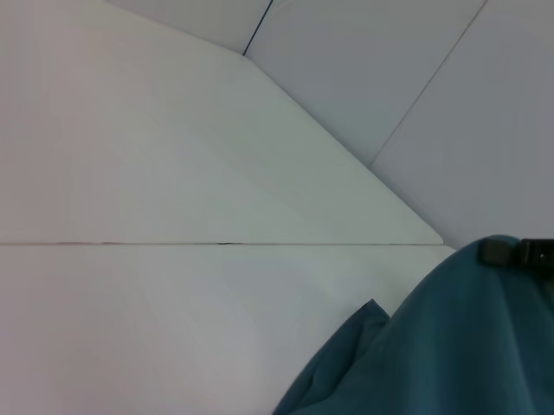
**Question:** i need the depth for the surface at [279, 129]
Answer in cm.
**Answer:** 82.0 cm

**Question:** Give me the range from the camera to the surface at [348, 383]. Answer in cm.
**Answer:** 35.2 cm

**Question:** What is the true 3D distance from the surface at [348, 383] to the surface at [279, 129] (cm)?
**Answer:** 52.9 cm

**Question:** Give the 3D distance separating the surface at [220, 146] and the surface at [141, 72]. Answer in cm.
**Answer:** 16.6 cm

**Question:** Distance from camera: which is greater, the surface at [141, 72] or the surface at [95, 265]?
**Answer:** the surface at [141, 72]

